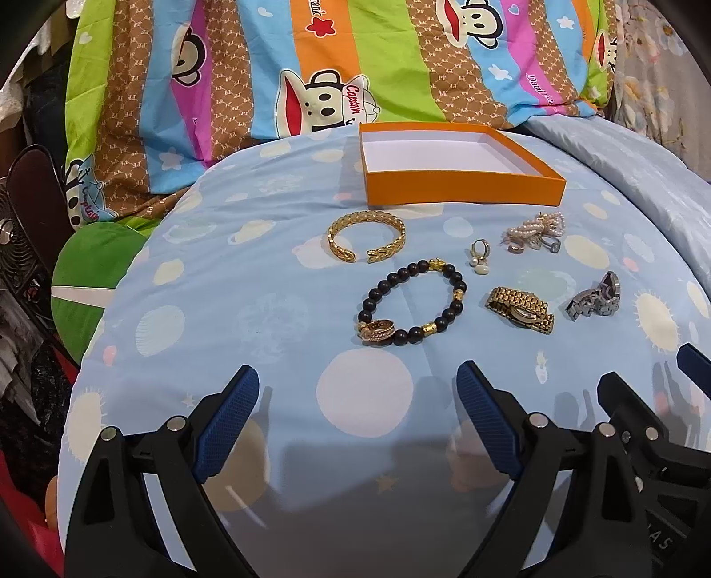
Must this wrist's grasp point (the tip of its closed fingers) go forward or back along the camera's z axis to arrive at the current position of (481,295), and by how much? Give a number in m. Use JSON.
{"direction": "forward", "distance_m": 0.027}

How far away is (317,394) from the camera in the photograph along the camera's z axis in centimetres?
12.7

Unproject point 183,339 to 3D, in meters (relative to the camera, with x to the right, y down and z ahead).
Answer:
(-0.116, 0.034, 0.156)

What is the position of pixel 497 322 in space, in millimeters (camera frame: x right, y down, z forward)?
(83, 19, 143)

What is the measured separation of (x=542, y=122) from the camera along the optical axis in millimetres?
390

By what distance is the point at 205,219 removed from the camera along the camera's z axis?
261 mm

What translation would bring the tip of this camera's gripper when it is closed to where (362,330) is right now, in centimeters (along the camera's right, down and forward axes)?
(0.4, -1.2, 1.5)

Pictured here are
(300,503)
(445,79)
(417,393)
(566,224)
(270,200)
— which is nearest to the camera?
(300,503)

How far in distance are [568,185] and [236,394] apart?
0.400 metres

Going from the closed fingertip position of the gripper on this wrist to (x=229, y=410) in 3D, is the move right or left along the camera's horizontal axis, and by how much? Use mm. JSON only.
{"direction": "left", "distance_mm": 45}

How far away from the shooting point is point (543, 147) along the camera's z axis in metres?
0.363

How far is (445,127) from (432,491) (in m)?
0.431

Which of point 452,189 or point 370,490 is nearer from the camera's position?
point 370,490

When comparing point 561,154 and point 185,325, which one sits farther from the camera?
point 561,154

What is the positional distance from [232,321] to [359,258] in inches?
3.81

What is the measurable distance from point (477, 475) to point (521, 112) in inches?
25.80

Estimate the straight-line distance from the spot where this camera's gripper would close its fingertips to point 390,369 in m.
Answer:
0.019

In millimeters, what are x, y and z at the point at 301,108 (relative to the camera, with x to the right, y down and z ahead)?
(-111, -368, 462)

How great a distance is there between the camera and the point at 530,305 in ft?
0.441

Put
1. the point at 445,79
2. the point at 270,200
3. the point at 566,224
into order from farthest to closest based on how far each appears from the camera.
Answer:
the point at 445,79, the point at 270,200, the point at 566,224

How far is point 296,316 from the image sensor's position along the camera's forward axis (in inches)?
6.34

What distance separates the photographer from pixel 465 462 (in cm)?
9.5

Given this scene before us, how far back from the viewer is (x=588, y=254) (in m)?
0.169

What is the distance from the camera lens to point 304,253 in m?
0.202

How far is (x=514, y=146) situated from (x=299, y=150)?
0.304 meters

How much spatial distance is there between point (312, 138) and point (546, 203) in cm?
36.2

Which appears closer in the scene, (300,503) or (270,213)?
(300,503)
